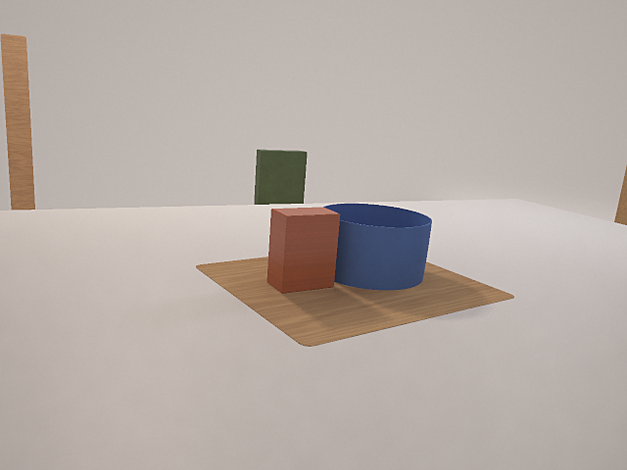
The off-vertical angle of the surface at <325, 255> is 0°.
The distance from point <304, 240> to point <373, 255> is 8 cm.
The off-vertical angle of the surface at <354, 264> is 2°.
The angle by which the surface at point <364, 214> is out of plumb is 0°.
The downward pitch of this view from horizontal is 14°.
